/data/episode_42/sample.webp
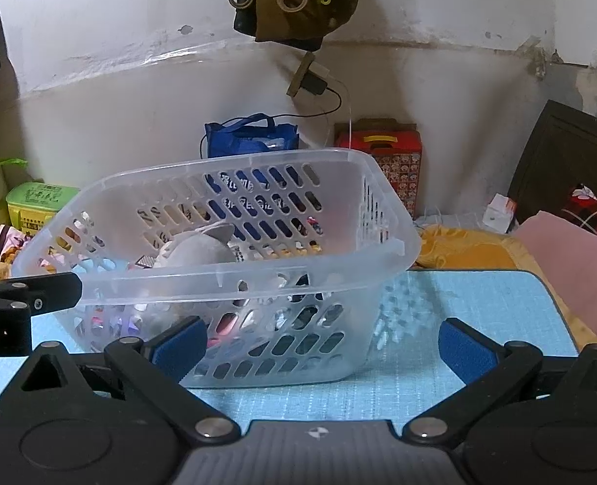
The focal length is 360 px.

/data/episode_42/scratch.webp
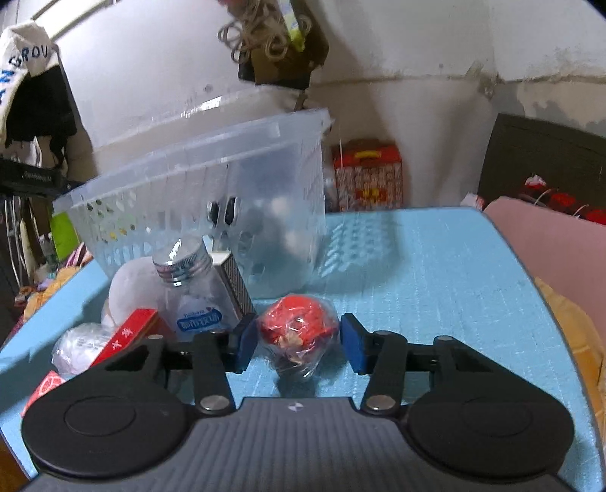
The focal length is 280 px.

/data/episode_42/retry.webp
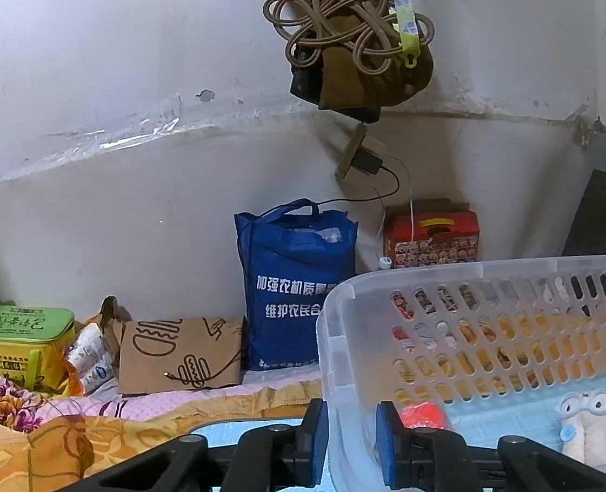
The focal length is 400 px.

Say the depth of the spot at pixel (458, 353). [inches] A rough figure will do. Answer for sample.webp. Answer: 4 inches
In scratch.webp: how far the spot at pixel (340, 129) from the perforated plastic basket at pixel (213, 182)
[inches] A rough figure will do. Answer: 35 inches
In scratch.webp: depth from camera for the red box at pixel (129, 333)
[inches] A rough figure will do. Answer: 5 inches
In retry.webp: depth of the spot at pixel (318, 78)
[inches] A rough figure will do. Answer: 26 inches
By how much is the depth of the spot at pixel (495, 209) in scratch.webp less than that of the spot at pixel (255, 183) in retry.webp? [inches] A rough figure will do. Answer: 10 inches
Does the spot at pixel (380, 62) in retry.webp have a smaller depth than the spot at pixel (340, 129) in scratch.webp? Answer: yep
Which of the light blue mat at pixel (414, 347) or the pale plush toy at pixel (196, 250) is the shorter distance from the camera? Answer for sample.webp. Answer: the pale plush toy
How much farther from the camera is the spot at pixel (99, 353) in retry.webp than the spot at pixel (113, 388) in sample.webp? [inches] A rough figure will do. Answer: 29 inches
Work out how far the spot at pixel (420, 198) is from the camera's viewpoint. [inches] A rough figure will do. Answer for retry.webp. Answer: 39 inches
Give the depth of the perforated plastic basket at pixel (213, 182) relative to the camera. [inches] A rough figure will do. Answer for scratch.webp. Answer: 6 inches
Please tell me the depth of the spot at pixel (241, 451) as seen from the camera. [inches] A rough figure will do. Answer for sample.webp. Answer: 2 inches
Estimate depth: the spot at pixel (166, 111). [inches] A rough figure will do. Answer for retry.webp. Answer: 31 inches
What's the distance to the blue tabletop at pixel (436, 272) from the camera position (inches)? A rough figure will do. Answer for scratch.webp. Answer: 8 inches
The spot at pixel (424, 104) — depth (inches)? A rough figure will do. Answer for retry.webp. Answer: 36 inches
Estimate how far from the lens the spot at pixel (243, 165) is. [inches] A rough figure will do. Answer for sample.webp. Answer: 13 inches
